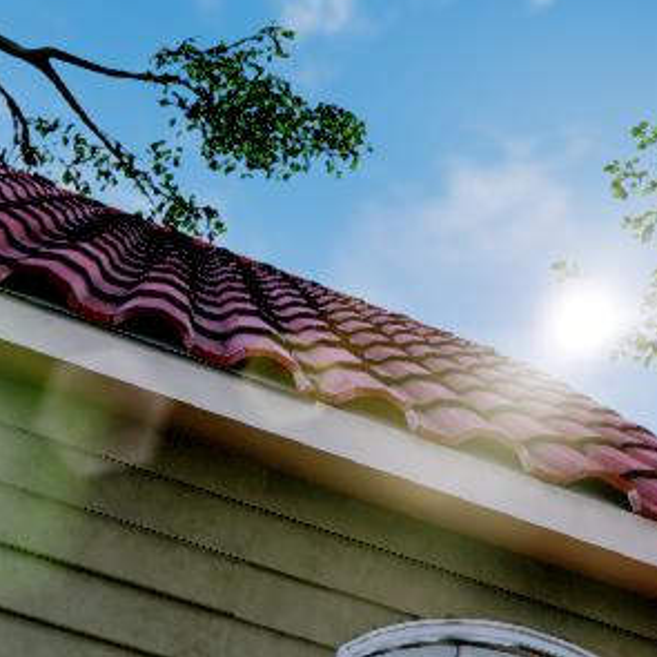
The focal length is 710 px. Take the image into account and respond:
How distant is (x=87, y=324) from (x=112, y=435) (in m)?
0.61

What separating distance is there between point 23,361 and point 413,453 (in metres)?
1.71

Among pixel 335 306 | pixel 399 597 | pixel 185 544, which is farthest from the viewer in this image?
pixel 335 306

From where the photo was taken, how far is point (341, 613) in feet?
10.6

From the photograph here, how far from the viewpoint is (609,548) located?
3.32 meters

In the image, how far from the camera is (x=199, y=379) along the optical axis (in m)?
2.90

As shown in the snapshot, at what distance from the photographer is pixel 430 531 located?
11.7 ft

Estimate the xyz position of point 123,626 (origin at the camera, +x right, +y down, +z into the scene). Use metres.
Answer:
(-0.87, 1.27, 2.83)

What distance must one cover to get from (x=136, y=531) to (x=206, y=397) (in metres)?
0.72

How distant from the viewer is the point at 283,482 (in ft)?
11.1

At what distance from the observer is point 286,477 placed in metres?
3.39

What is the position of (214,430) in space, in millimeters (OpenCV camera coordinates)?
(-507, 458, 3070)

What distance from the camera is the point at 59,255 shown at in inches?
124

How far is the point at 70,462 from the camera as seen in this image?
9.92ft

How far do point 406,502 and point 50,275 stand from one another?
190 centimetres

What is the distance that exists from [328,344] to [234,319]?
0.60m

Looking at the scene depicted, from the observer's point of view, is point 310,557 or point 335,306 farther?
point 335,306

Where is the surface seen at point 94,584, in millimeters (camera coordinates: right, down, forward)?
(-1005, 1106, 2862)

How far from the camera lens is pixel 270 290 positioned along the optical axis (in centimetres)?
597

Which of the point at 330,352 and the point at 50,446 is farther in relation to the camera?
the point at 330,352

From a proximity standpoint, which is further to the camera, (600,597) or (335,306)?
(335,306)

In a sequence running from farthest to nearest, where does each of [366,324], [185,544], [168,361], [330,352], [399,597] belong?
[366,324], [330,352], [399,597], [185,544], [168,361]

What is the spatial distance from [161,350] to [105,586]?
1053mm
